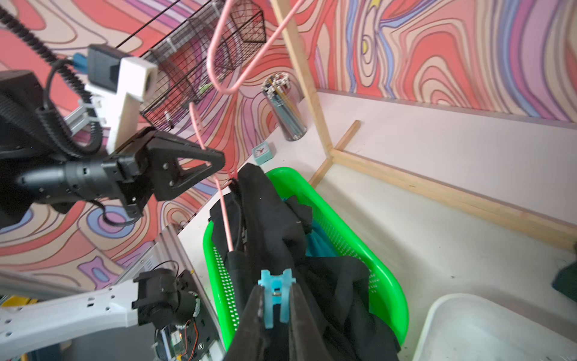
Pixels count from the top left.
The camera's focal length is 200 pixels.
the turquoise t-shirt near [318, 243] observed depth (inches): 15.5
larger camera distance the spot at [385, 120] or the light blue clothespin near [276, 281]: spot at [385, 120]
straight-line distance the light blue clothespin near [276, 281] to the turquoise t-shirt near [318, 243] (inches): 12.5
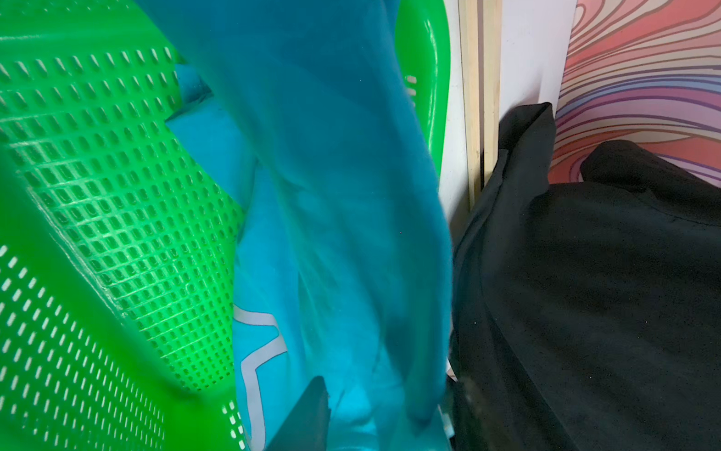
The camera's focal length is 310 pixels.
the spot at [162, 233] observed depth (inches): 8.9
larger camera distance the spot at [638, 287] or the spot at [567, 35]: spot at [567, 35]
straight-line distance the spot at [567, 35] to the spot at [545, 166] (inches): 7.7
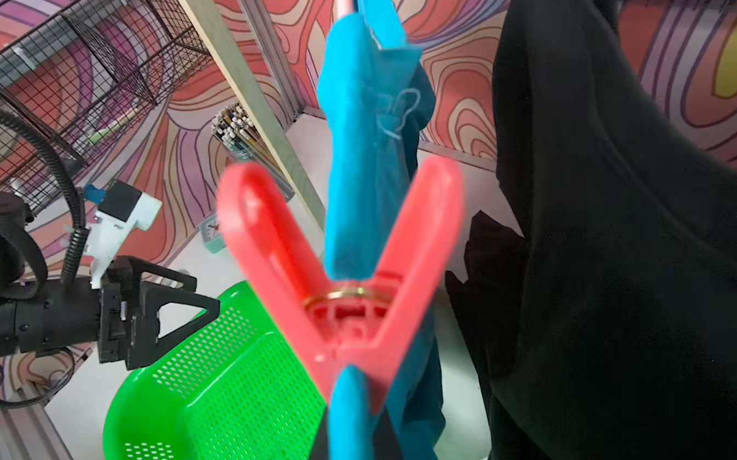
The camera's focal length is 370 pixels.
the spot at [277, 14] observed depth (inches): 28.3
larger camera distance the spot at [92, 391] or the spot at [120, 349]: spot at [92, 391]
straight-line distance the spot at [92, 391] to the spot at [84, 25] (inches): 20.8
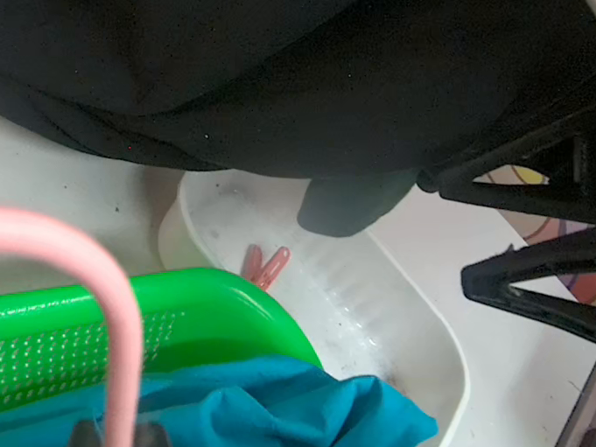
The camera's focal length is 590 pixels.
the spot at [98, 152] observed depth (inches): 16.4
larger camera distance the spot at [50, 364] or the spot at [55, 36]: spot at [55, 36]
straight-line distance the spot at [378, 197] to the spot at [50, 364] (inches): 9.1
